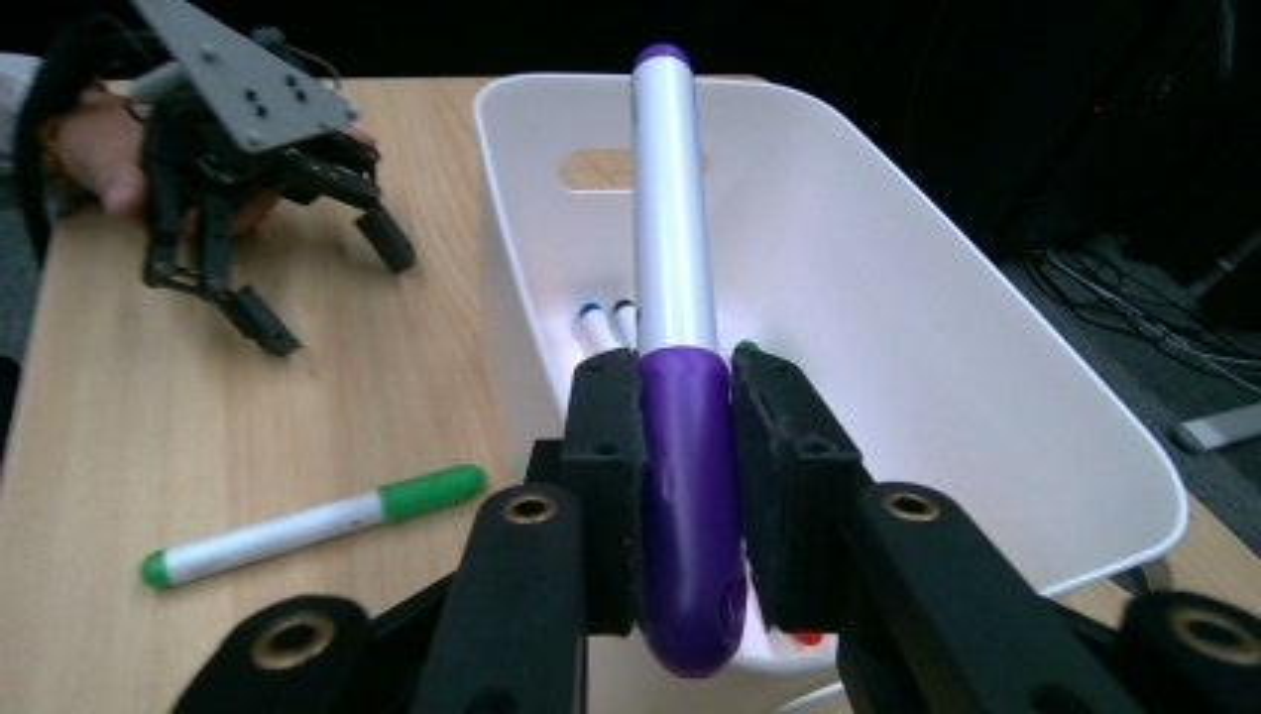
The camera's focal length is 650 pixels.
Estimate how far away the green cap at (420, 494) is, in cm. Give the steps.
True span ≈ 4.6 cm
Edge pixels: (381, 506), (484, 477)
Span in pixels = √((484 − 381)² + (506 − 477)²) = 107 px
Depth = focal length × true span ÷ span in pixels = 650 × 4.6 ÷ 107 = 27.9 cm
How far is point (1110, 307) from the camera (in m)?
1.689
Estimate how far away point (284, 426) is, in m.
0.314
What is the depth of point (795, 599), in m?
0.071
